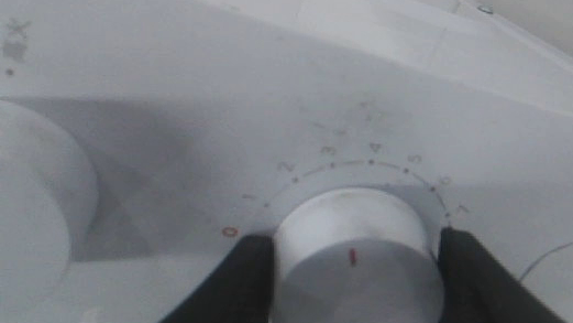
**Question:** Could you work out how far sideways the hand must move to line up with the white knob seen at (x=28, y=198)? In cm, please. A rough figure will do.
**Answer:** left by 5

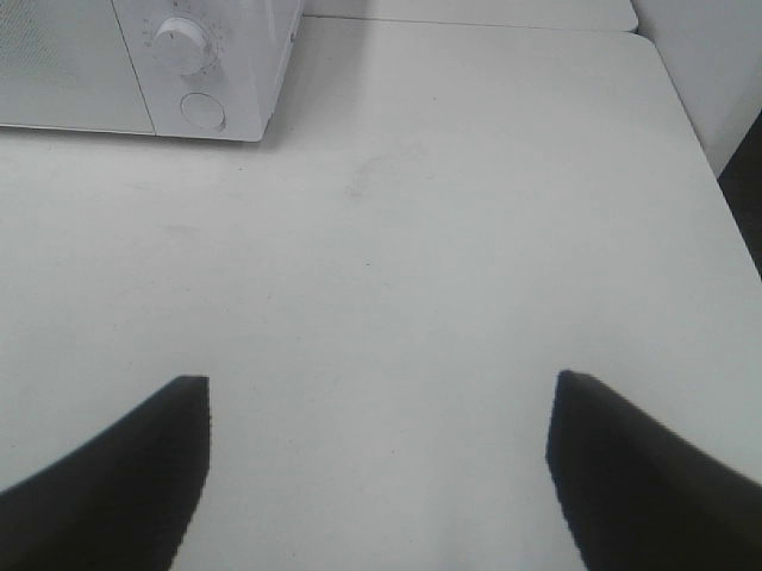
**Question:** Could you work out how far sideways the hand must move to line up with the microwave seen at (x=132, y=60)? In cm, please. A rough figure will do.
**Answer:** left by 18

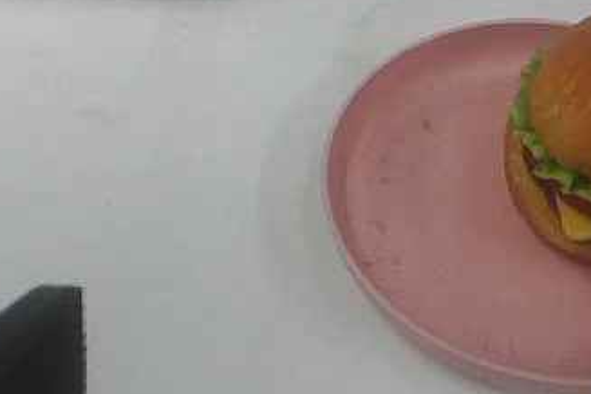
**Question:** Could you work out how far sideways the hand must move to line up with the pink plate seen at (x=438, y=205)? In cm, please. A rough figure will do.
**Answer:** right by 5

